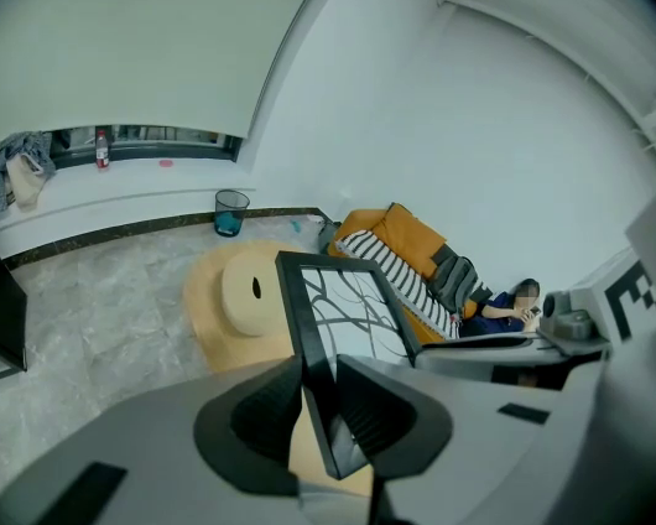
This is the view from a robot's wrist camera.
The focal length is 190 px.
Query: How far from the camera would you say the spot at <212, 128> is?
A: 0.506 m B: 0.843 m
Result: B
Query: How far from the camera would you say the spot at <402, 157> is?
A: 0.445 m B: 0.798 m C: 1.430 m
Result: C
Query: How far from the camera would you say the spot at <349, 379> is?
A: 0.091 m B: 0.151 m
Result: A
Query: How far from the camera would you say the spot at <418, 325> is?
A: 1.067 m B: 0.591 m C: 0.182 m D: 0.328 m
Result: A
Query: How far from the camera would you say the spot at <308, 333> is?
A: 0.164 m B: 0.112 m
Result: B
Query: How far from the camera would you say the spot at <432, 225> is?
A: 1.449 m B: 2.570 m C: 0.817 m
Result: A
